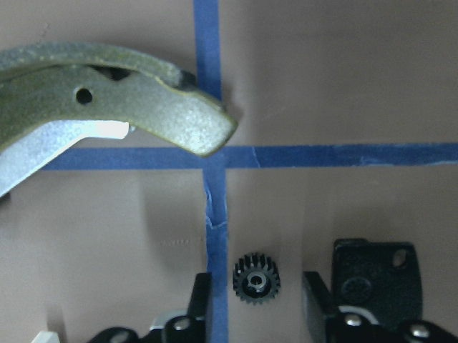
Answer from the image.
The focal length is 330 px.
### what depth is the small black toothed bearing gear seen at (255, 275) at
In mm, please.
154 mm

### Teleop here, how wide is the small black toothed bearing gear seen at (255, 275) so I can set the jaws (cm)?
2.2 cm

